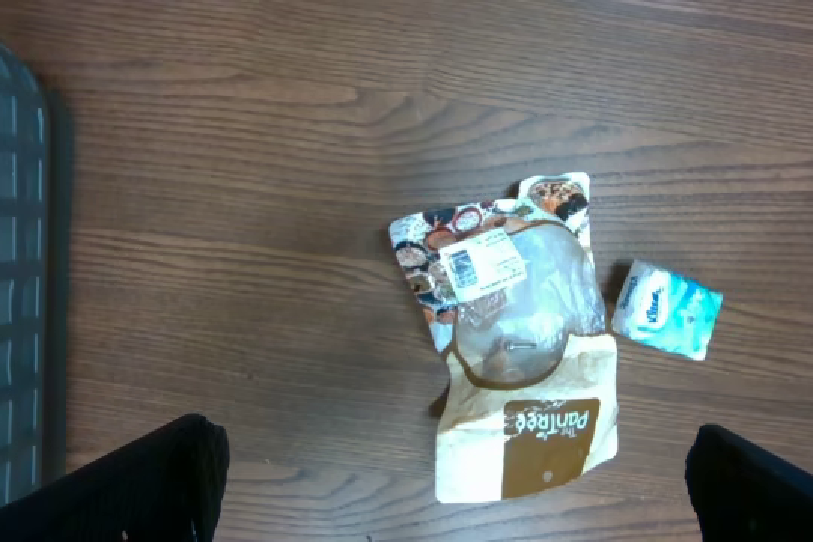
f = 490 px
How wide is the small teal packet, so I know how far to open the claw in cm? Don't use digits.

seven centimetres

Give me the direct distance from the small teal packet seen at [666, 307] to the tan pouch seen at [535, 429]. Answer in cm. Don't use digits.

twelve centimetres

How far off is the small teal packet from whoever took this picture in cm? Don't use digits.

thirty-three centimetres

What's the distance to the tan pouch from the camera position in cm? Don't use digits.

thirty-two centimetres

